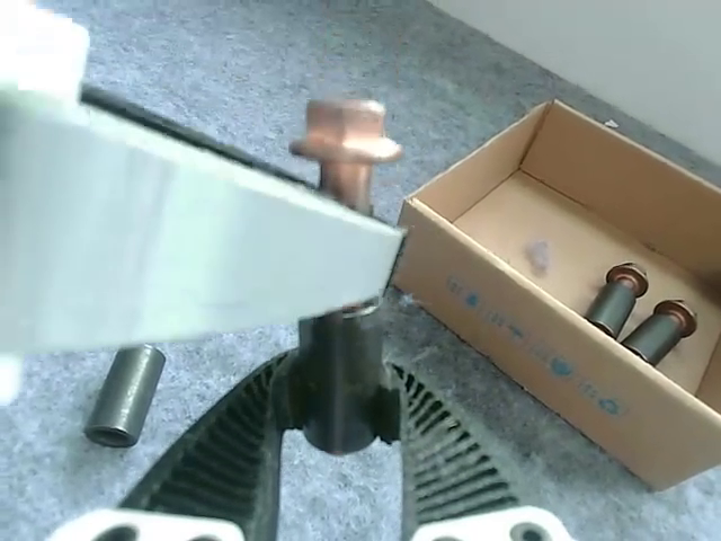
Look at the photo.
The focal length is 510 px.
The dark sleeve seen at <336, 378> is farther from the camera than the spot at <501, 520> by 2.8 centimetres.
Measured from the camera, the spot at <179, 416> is 19.3 centimetres away.
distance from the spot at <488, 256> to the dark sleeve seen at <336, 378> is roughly 11.6 centimetres
